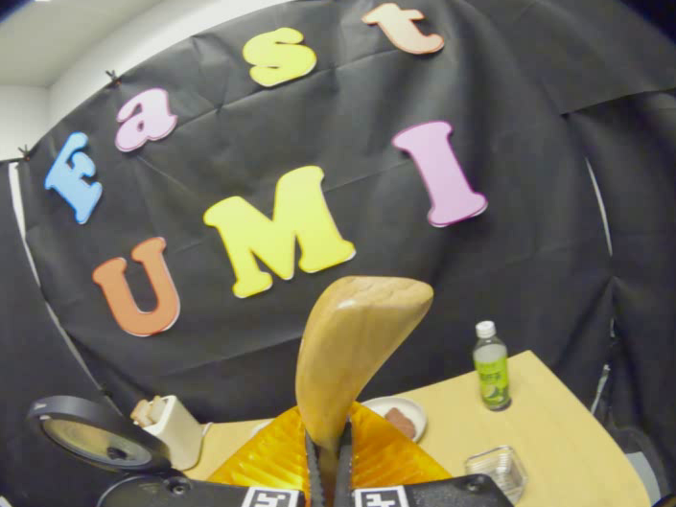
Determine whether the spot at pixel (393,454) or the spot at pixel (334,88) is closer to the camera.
The spot at pixel (393,454)

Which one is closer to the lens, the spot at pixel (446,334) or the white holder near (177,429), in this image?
The white holder near (177,429)

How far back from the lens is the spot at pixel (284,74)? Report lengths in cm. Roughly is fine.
Around 76 cm

